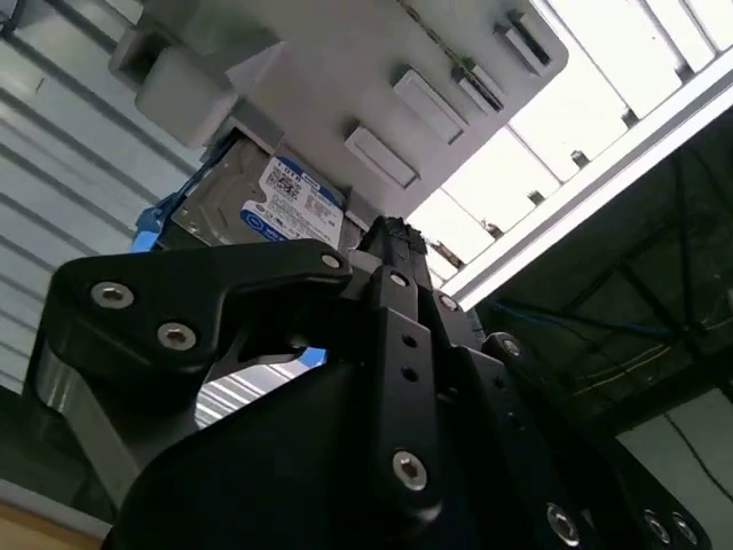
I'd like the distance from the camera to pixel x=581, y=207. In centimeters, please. 34.3 cm
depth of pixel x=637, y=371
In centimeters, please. 150.6 cm
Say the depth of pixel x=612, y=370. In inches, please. 59.1 in
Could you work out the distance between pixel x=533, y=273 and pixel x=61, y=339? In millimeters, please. 1358 mm
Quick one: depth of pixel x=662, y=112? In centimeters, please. 30.6 cm
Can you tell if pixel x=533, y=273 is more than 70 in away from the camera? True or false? false
